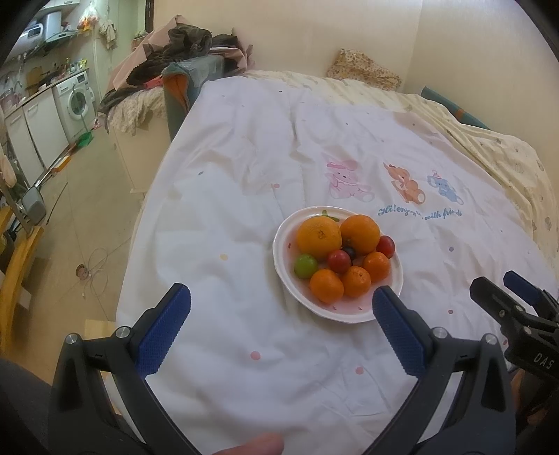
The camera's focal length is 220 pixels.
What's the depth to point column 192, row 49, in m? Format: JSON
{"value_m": 0.537}
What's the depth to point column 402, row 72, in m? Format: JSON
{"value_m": 1.281}
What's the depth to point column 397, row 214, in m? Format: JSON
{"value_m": 0.368}
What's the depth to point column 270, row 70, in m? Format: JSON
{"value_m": 1.265}
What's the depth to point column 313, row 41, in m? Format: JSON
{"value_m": 1.127}
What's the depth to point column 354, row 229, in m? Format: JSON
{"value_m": 0.293}
